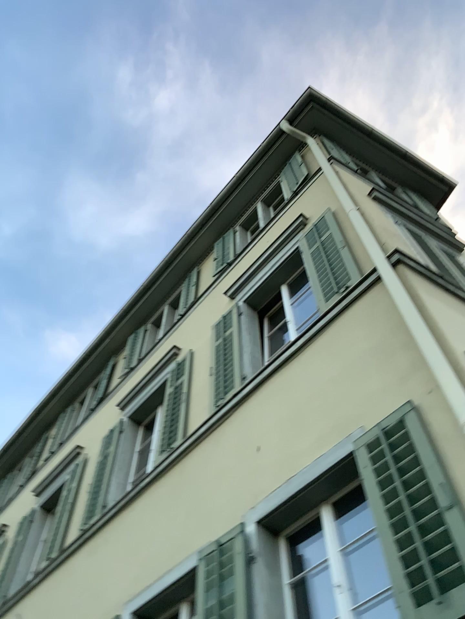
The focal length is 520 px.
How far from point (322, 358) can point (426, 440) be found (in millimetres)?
1456

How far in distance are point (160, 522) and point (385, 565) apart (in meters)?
2.47

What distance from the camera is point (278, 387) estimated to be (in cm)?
448

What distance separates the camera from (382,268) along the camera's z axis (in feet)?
13.4

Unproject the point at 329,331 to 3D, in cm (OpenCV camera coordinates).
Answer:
(82, 23, 436)

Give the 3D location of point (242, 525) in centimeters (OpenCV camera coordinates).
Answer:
(8, 155, 363)

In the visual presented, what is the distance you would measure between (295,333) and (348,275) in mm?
708

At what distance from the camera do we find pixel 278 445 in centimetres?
397

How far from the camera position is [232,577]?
3.36 meters

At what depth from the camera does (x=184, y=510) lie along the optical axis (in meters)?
4.47

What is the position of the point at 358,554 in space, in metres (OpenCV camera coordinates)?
(0.96, 1.90, 3.92)

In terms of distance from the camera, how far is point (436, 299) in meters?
3.63

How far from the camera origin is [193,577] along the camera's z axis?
4020 millimetres

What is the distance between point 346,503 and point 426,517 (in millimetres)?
1304

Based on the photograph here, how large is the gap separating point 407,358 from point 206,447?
2312 millimetres

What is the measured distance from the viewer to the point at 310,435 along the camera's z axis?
374 centimetres

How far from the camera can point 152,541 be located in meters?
4.42
